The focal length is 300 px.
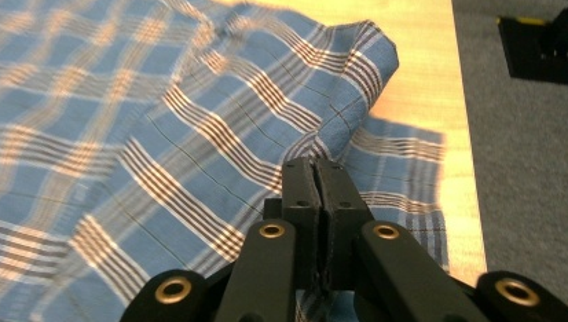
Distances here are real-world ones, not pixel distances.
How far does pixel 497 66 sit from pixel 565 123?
267 millimetres

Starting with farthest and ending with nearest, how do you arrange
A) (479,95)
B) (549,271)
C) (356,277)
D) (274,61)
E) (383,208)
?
1. (479,95)
2. (549,271)
3. (274,61)
4. (383,208)
5. (356,277)

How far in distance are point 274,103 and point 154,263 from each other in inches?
3.43

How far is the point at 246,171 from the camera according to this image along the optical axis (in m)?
0.132

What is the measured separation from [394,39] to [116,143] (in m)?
0.159

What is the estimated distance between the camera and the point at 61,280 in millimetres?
108

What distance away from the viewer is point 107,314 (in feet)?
0.338

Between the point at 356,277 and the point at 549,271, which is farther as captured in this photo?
the point at 549,271

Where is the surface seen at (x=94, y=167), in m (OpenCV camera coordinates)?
(-0.083, 0.003, 0.131)

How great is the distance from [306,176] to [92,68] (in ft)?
0.477

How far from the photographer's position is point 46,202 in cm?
12.3

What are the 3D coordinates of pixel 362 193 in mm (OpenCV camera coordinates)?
(31, 13, 116)

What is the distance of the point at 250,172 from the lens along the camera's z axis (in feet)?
0.431

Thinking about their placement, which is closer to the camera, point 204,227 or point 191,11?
point 204,227

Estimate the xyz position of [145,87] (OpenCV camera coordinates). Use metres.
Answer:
(-0.071, -0.038, 0.154)

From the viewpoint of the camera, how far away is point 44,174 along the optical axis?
0.130 metres

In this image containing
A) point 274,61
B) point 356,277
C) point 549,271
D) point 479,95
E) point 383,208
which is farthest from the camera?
point 479,95

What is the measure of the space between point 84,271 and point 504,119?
3.567 ft

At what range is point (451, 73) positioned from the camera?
0.518 ft

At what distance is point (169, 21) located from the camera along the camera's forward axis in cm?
18.0

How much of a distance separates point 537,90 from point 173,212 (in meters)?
1.213

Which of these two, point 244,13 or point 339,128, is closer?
point 339,128

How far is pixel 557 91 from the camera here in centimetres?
94.0
